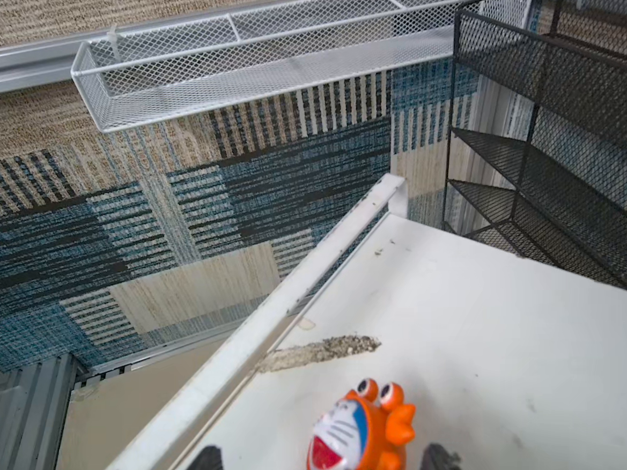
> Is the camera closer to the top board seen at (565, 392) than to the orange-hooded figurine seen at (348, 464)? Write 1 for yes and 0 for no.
0
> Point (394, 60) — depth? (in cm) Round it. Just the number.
40
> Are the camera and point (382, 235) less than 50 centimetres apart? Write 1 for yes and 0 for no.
1
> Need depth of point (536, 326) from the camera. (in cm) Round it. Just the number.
14
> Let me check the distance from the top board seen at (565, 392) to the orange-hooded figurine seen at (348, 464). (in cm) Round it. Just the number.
9
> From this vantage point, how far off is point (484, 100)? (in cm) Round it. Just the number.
55
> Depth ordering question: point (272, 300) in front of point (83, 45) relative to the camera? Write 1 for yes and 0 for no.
1
